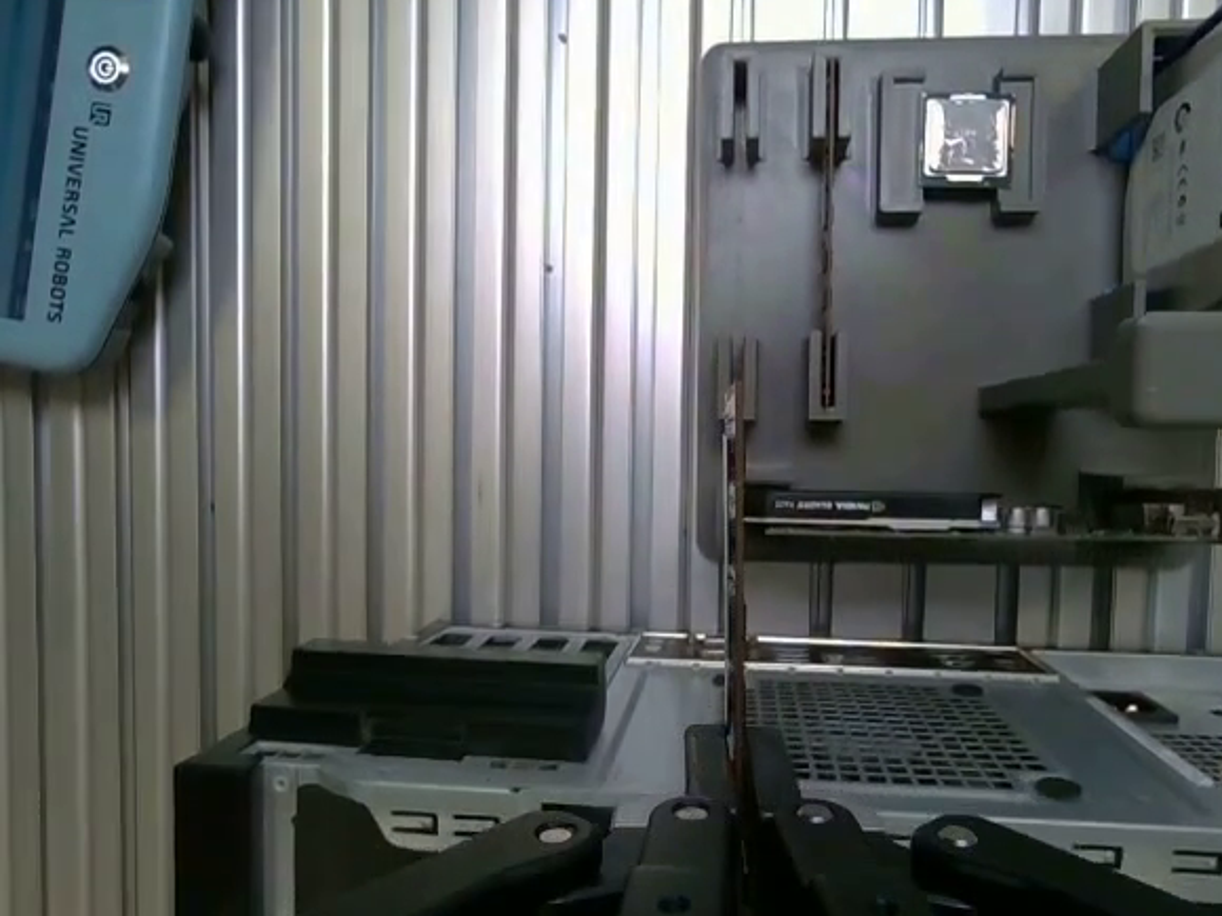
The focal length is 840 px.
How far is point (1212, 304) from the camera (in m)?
0.272
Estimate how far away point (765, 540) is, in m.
0.353
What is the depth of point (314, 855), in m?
0.207
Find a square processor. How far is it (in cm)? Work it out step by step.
Location: (966, 127)
Edge pixels: (967, 93), (967, 186)
Apparent span = 186 - 93 = 93 px
Physical span: about 3.6 cm
Distance from the camera = focal length * physical span / apparent span = 840 * 3.6 / 93 = 32.5 cm
